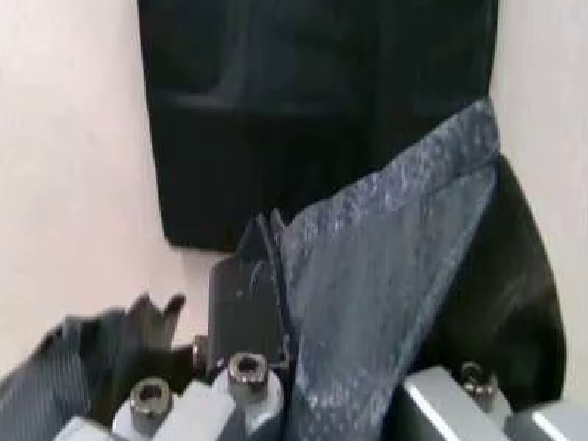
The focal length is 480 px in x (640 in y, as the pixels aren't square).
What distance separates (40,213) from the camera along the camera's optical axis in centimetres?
56.9

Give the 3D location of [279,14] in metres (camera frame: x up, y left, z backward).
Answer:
(0.133, 0.014, -0.415)

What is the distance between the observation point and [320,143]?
1.433 feet

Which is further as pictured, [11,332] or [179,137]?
[11,332]

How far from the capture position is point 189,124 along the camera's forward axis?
456mm

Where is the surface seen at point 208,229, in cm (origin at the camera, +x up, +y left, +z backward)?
(-0.6, 8.9, -48.6)

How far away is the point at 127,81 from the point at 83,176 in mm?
111

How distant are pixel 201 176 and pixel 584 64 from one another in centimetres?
32.7

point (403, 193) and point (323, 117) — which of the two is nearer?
point (403, 193)

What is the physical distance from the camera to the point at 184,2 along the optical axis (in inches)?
16.66

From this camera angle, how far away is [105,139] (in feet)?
1.71

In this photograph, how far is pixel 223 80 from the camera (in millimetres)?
438

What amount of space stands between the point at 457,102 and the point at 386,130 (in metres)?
0.06

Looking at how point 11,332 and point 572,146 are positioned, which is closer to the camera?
point 572,146

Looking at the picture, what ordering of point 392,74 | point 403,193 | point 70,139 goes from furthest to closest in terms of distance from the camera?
point 70,139
point 392,74
point 403,193

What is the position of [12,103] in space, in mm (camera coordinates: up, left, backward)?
(107, 340, -534)

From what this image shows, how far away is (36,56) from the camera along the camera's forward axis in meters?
0.51

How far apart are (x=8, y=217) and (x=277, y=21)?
419 millimetres

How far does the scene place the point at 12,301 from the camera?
0.62 m

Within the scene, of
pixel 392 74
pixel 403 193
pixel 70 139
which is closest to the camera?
pixel 403 193

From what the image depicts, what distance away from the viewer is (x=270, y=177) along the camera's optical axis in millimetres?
455

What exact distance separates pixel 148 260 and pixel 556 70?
42.3 centimetres

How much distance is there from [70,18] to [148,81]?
125 mm
